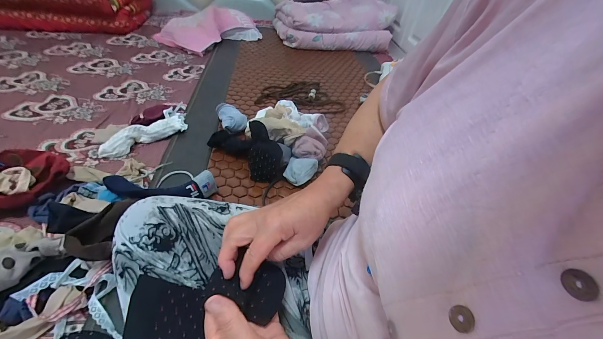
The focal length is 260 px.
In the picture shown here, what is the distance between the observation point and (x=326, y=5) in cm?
144.4

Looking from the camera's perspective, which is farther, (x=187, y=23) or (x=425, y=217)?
(x=187, y=23)

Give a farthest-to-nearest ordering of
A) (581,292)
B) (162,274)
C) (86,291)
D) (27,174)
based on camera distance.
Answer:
(27,174) → (86,291) → (162,274) → (581,292)

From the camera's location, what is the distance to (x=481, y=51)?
17.1cm

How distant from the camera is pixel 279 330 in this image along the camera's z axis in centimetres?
29.4

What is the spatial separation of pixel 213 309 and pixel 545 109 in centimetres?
29.0

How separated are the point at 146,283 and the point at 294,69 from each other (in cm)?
99.2

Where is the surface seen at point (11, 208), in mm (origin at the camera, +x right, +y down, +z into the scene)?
(-544, 74, 484)

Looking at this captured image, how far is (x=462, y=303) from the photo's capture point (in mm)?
133

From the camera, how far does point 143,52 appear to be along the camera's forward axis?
1.150 m

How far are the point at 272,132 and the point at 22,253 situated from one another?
0.474m

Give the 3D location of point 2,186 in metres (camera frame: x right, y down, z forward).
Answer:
(-0.550, 0.032, 0.473)

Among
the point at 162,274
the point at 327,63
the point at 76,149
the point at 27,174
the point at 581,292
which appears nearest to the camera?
the point at 581,292

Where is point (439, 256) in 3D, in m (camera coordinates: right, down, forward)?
(0.080, 0.051, 0.149)

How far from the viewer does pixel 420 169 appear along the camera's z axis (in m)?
0.175

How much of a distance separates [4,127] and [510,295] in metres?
1.135

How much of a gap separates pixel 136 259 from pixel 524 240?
378mm

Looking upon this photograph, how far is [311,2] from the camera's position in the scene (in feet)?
4.750

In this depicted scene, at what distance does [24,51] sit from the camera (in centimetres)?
110.1

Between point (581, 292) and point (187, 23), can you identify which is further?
point (187, 23)

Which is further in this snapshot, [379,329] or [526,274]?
[379,329]

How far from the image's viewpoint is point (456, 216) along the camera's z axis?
14.9 cm

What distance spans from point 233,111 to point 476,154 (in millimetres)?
653
